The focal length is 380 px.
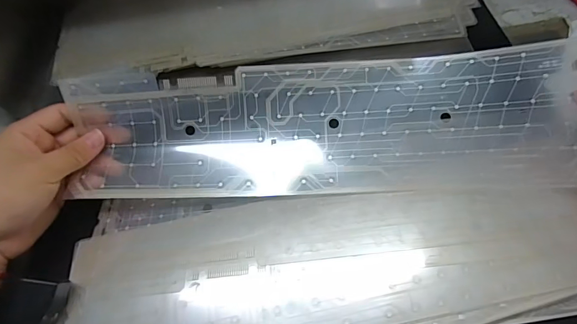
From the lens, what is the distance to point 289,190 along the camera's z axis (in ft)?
1.036

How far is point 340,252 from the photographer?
0.965 ft

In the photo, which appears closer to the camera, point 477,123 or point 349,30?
point 477,123

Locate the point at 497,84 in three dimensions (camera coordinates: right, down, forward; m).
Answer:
(0.170, -0.063, 0.293)

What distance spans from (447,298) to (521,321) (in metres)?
0.054

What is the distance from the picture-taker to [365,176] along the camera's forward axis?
31.3cm

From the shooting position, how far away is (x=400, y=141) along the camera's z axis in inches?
12.32

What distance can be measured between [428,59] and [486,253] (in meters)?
0.160

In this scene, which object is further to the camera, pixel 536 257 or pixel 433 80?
pixel 433 80

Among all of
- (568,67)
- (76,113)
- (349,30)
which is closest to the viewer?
(568,67)

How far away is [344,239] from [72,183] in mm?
229

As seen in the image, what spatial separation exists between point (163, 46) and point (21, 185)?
19.7 centimetres

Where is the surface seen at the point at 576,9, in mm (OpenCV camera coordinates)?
(320, -168, 388)

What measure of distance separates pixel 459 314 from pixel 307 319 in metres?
0.106

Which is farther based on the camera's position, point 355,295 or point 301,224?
point 301,224

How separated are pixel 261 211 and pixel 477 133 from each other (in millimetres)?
190

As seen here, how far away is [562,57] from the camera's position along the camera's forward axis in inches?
10.44

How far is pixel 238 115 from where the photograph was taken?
0.330 meters

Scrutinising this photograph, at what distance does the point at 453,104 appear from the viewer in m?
0.307

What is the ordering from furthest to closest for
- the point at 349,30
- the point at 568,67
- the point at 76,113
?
1. the point at 349,30
2. the point at 76,113
3. the point at 568,67

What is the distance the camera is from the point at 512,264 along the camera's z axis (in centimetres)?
27.4

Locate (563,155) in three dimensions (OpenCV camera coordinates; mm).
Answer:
(212, -5, 279)

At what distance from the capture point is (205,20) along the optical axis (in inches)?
16.39
